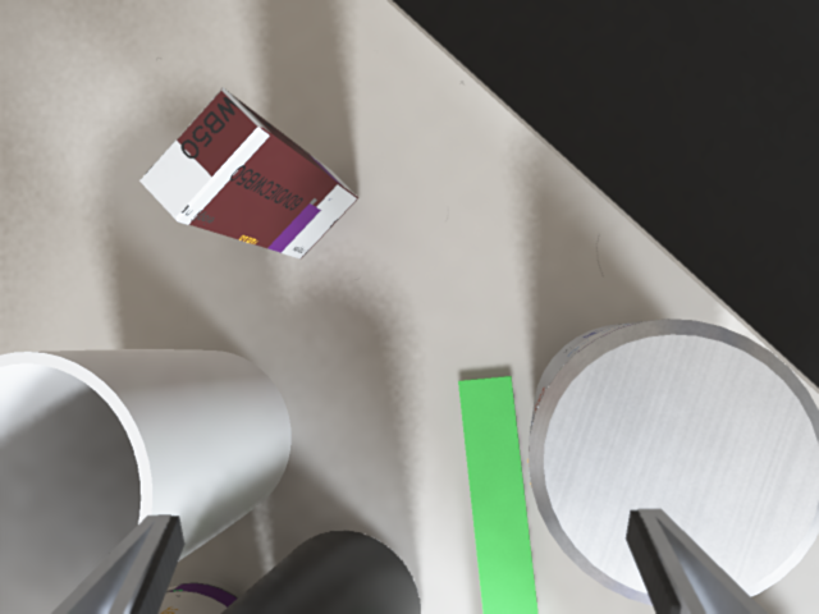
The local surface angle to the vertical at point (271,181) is 0°.
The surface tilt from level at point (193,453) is 90°.
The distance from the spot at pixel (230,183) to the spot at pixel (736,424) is 156 mm.
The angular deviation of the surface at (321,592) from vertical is 0°.
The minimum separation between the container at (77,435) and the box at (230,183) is 50 mm.
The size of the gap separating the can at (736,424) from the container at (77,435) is 105 mm.
